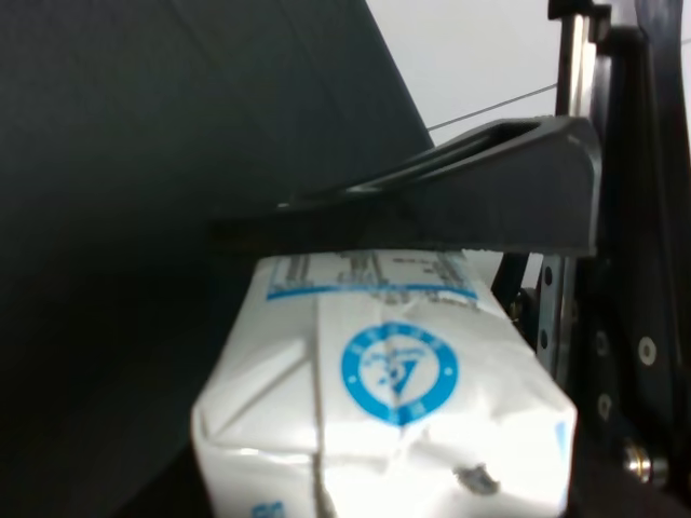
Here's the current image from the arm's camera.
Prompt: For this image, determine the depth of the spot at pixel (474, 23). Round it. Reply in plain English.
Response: The image puts the spot at pixel (474, 23) at a depth of 0.65 m.

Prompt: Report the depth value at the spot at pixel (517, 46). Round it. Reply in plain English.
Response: The depth of the spot at pixel (517, 46) is 0.65 m.

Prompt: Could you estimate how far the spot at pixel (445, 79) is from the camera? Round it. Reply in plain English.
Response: The image puts the spot at pixel (445, 79) at a depth of 0.69 m.

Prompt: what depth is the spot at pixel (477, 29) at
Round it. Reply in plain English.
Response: The distance between the camera and the spot at pixel (477, 29) comes out to 0.65 m.

